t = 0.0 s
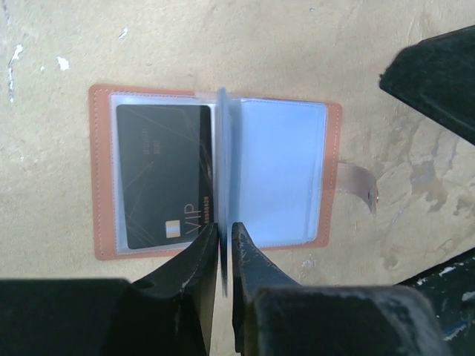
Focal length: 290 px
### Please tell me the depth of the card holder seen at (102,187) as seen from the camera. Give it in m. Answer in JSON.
{"value_m": 0.173}

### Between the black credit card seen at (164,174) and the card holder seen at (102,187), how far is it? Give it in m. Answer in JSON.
{"value_m": 0.038}

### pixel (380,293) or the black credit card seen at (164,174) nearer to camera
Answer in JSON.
{"value": "pixel (380,293)"}

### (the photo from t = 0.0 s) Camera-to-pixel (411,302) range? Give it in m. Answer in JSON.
{"value_m": 0.032}

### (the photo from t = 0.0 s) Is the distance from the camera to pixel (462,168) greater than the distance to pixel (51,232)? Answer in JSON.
{"value": true}

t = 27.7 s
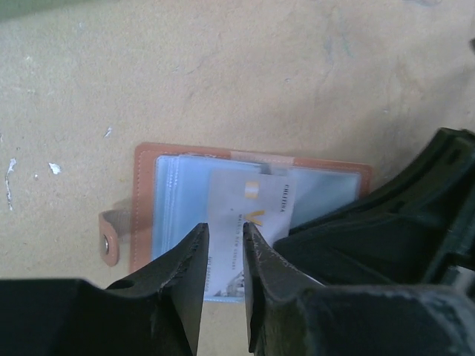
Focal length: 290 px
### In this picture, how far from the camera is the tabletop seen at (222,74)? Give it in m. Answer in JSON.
{"value_m": 0.180}

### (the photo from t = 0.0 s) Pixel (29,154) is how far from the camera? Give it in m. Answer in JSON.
{"value_m": 0.161}

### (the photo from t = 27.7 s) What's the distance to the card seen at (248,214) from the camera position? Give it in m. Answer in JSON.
{"value_m": 0.184}

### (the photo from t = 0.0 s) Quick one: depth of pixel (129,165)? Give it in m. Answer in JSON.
{"value_m": 0.172}

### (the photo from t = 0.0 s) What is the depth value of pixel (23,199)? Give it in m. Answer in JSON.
{"value_m": 0.164}

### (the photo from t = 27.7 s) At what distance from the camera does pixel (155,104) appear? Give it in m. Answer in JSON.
{"value_m": 0.173}

